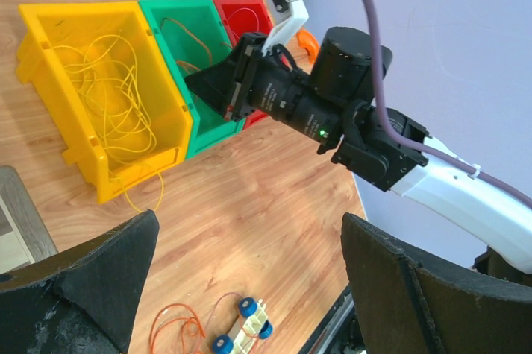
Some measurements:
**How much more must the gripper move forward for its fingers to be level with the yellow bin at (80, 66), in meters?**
0.25 m

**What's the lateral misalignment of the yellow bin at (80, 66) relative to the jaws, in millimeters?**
left: 191 mm

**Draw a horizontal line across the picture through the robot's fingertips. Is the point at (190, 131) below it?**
no

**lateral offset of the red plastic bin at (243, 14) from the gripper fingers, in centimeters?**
left: 1 cm

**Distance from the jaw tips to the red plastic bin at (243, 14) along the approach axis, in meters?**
0.43 m

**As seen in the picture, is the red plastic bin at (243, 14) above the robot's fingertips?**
yes

